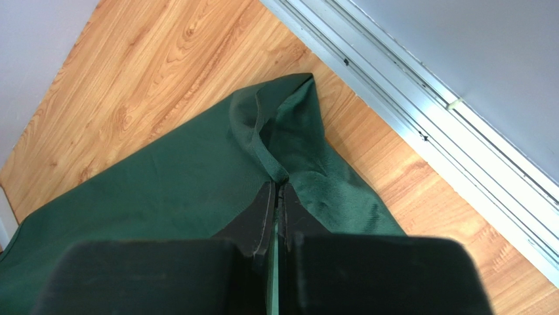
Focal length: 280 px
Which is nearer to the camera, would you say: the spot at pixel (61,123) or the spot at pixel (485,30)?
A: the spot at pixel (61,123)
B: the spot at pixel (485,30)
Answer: B
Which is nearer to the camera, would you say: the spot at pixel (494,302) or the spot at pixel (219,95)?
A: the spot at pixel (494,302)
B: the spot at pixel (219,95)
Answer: A
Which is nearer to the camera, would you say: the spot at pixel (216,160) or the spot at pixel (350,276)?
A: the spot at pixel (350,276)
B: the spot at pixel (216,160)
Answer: A
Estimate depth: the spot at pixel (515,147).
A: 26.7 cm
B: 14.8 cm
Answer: A
